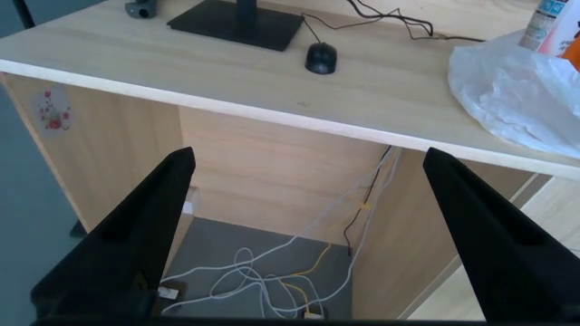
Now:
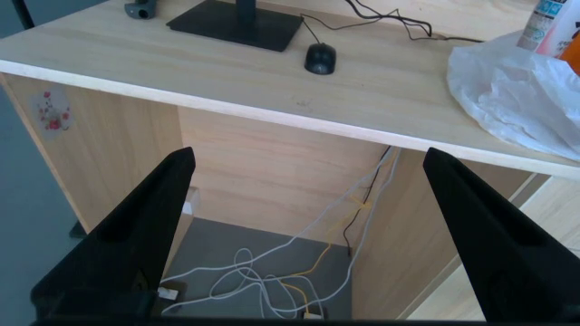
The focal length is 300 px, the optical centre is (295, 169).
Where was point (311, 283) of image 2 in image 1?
[311, 283]
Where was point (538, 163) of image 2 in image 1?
[540, 163]
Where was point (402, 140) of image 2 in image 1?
[403, 140]
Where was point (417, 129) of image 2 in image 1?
[418, 129]
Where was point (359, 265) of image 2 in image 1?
[359, 265]
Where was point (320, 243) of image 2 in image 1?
[320, 242]
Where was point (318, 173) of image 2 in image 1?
[319, 173]
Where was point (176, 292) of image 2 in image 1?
[176, 291]
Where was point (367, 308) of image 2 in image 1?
[368, 308]
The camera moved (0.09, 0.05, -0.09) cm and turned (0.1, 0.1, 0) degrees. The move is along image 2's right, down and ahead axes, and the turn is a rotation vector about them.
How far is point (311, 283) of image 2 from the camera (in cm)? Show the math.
Match in image 1: (311, 283)
Lens distortion: small
Corrected for the turn = (311, 283) rotated by (-0.1, -0.1, 0) degrees = (310, 284)
Shift in x = 310 − 311 = -1 px, too small to triangulate
Depth ≈ 117.3 cm
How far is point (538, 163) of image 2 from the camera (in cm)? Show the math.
Match in image 1: (540, 163)
Lens distortion: small
Corrected for the turn = (540, 163) rotated by (-0.1, -0.1, 0) degrees = (539, 164)
Shift in x = 539 − 538 = 1 px, too small to triangulate
Depth ≈ 37.7 cm
